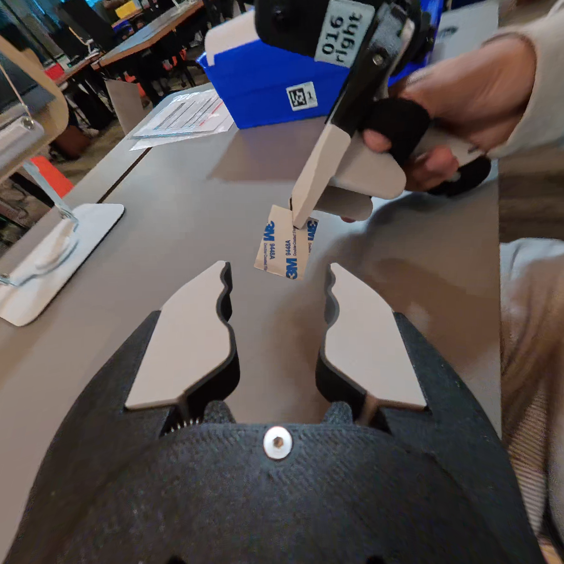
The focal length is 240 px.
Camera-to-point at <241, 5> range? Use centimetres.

around 101.0 cm

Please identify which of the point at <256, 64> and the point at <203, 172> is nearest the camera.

the point at <256, 64>

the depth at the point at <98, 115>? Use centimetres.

around 360.2 cm

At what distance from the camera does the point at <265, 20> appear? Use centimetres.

around 16.6 cm

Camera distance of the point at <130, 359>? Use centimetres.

around 7.3 cm

